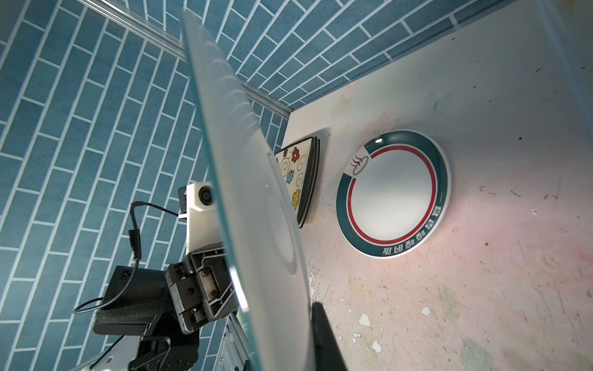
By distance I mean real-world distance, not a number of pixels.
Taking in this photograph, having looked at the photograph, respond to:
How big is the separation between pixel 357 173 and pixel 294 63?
338 millimetres

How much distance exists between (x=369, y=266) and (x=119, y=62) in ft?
2.540

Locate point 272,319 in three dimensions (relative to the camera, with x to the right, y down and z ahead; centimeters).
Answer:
(-0.6, 2.6, 4.6)

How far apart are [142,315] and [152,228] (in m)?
0.475

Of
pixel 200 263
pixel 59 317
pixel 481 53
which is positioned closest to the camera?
pixel 200 263

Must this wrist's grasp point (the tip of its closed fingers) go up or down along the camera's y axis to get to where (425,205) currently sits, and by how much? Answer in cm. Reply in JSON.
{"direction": "up", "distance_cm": 3.2}

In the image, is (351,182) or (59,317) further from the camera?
(59,317)

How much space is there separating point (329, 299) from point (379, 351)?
118 millimetres

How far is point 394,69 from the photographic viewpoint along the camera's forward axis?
16.49 inches

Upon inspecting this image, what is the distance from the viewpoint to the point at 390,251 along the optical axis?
320mm

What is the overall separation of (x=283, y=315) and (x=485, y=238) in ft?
0.959

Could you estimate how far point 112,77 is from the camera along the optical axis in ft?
1.812

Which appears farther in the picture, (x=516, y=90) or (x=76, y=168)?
(x=76, y=168)

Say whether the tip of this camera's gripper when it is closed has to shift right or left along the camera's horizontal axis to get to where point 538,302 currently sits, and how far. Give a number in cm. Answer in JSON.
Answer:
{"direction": "right", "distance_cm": 22.8}

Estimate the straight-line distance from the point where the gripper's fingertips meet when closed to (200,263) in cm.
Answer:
13.9

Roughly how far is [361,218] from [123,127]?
25.90 inches

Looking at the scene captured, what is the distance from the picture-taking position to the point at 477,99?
0.286 meters

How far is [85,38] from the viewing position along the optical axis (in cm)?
52.3

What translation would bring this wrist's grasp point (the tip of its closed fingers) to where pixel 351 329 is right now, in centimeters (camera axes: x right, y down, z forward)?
(8.8, 16.5, 25.6)

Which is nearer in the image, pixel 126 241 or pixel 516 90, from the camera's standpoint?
pixel 516 90

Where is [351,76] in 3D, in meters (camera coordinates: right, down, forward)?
(0.136, -0.278, 0.537)

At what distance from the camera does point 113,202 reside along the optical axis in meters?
0.565

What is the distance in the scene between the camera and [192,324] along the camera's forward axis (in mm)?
182

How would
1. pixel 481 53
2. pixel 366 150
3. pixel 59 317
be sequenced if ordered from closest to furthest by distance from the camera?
1. pixel 481 53
2. pixel 366 150
3. pixel 59 317

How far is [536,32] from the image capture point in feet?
0.833

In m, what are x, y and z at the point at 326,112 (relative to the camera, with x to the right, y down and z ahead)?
(0.077, -0.207, 0.584)

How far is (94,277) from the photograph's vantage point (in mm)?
551
